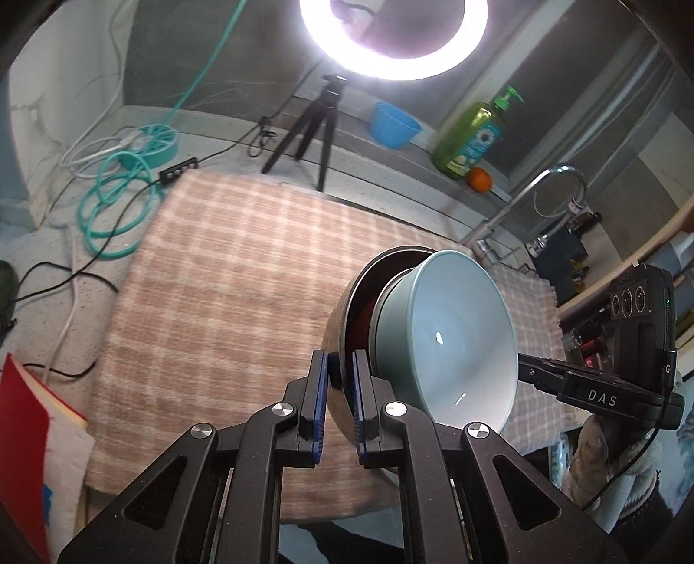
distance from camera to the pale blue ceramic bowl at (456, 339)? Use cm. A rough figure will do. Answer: 14 centimetres
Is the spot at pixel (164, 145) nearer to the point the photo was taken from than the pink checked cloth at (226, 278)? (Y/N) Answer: N
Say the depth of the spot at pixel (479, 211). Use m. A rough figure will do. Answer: 0.64 metres
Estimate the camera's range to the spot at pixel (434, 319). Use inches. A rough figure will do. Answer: 5 inches
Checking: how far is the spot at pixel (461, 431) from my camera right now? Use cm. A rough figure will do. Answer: 7 centimetres
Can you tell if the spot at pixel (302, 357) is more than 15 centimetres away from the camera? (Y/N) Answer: Y
